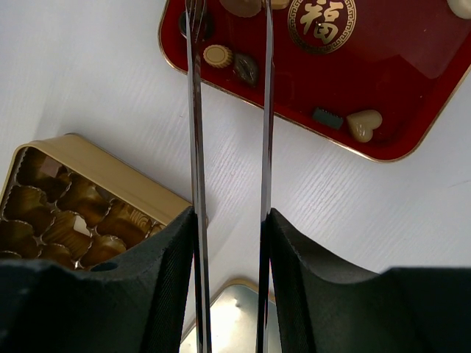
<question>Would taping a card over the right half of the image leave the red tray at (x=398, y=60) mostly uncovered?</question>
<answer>No</answer>
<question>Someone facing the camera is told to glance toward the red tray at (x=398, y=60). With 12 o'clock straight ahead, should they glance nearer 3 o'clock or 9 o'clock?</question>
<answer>9 o'clock</answer>
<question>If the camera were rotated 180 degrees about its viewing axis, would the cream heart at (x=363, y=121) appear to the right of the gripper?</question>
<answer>No</answer>
